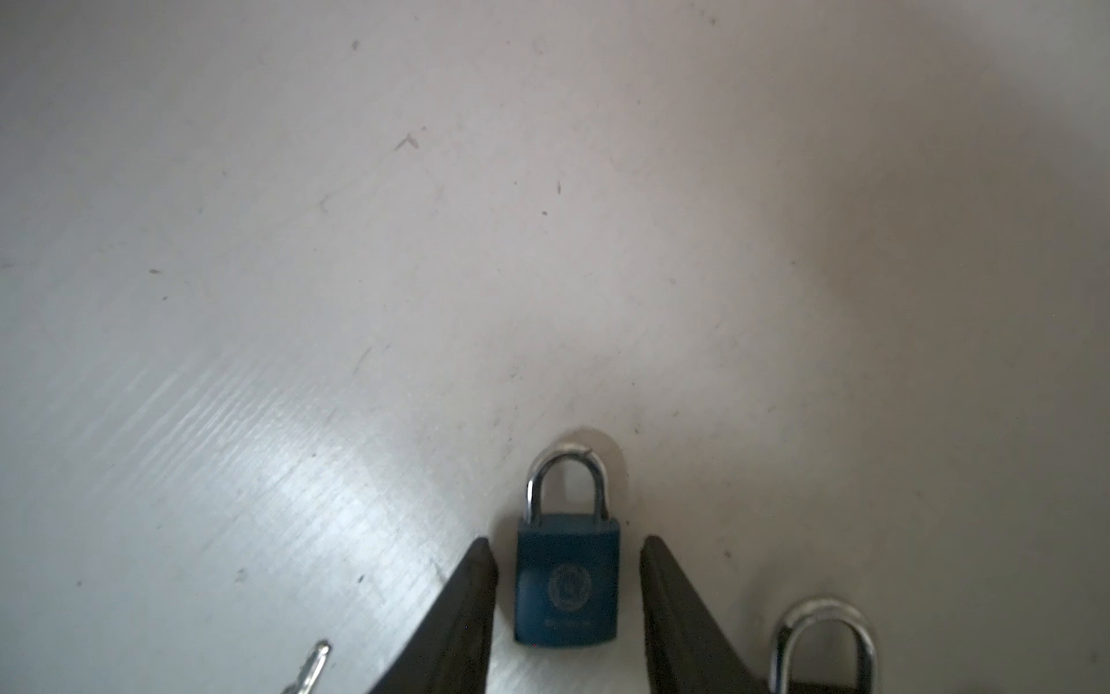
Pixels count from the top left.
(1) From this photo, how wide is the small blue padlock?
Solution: Looks like 24 mm.
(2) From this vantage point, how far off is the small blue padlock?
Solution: Maybe 91 mm.
